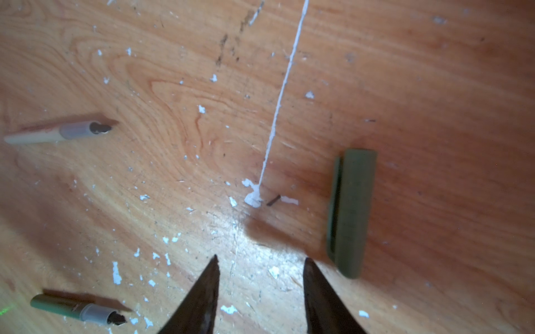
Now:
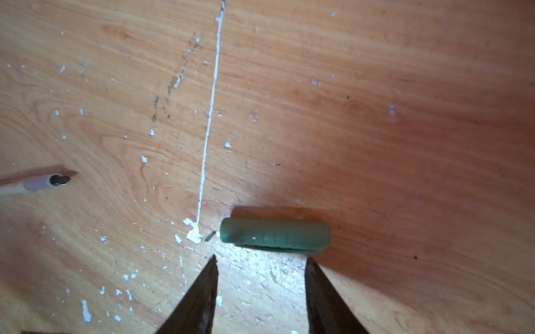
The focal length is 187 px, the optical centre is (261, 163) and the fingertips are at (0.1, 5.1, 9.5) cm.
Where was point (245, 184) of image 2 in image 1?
[325, 142]
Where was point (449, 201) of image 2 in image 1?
out of view
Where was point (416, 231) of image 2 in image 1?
out of view
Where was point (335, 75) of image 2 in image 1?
[469, 11]
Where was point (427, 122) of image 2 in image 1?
out of view
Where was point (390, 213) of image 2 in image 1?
[513, 184]
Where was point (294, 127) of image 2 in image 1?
[401, 76]
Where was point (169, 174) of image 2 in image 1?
[230, 128]
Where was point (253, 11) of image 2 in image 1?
out of view
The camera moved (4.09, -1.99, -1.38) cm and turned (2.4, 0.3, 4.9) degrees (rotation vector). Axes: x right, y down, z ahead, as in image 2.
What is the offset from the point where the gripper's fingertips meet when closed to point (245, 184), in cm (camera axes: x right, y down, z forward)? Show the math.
In image 1: (325, 142)
Lens distortion: small
Without the rotation = (325, 142) rotated by (-2.4, -0.3, -4.9) degrees = (322, 145)
Shift in x = 322 − 245 = 77 px
Pixels from centre = 322 − 261 = 61 px
Depth = (focal length × move right − pixels from centre × move ahead) ÷ shift = (187 × 4.09 − 61 × (-1.38)) ÷ 77 = (764.83 − (-84.18)) ÷ 77 = 849.01 ÷ 77 = 11.0 cm
Right of the camera = (x − centre x) × depth ÷ focal length = (245 − 261) × 11.0 ÷ 187 = -0.9 cm
Down from the camera = (y − centre y) × depth ÷ focal length = (184 − 163) × 11.0 ÷ 187 = 1.2 cm
Offset = (right, down, depth) − fingertips = (-0.9, 1.2, 11.0) − (0.1, 5.1, 9.5) = (-1.0, -3.9, 1.5) cm
If I closed now, would that point be between the fingertips? no
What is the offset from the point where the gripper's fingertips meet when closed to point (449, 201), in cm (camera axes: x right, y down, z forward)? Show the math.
In image 1: out of view, so can't triangulate
Estimated depth ≈ 8.4 cm
Right of the camera = (x − centre x) × depth ÷ focal length = (449 − 261) × 8.4 ÷ 187 = 8.4 cm
Down from the camera = (y − centre y) × depth ÷ focal length = (201 − 163) × 8.4 ÷ 187 = 1.7 cm
Offset = (right, down, depth) − fingertips = (8.4, 1.7, 8.4) − (0.1, 5.1, 9.5) = (8.3, -3.4, -1.1) cm
If I closed now, would that point be between the fingertips? no
